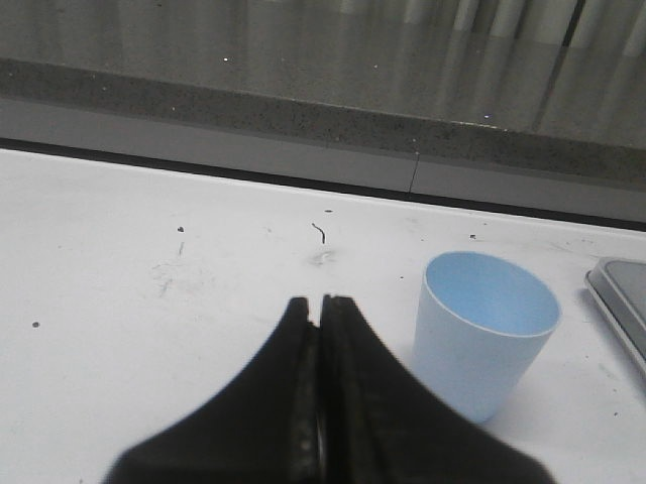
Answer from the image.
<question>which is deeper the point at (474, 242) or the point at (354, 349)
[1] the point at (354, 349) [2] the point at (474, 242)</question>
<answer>2</answer>
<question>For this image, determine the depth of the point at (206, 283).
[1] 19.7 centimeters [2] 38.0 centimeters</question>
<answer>2</answer>
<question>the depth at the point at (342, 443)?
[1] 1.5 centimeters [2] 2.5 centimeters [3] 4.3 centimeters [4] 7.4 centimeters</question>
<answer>4</answer>
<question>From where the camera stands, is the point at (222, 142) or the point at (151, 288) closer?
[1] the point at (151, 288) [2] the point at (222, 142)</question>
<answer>1</answer>
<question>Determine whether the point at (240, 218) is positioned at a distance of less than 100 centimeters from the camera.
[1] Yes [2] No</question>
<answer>1</answer>
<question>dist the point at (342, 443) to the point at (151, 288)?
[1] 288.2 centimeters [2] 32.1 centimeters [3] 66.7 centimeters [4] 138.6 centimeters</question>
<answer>2</answer>
